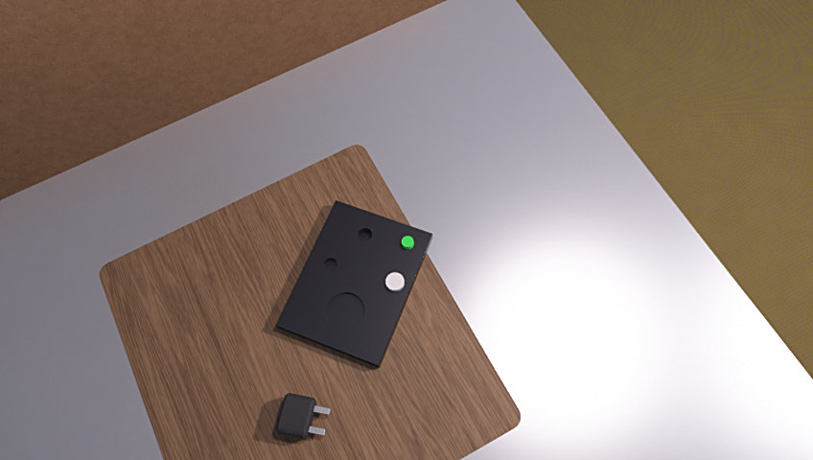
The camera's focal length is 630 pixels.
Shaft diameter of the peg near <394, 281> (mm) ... 21 mm
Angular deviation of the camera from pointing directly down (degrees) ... 23 deg
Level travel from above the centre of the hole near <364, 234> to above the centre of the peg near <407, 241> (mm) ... 54 mm
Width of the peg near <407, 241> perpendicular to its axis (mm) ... 14 mm
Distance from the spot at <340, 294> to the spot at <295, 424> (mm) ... 154 mm
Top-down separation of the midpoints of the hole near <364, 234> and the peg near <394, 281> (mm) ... 73 mm
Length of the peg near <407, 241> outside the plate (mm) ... 8 mm
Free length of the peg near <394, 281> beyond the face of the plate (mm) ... 6 mm
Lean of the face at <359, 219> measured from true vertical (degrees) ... 90 deg
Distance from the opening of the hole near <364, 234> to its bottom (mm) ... 12 mm
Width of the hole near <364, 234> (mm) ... 17 mm
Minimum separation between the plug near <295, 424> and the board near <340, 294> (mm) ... 58 mm
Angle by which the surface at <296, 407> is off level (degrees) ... 0 deg
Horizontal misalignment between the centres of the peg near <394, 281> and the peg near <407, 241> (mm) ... 51 mm
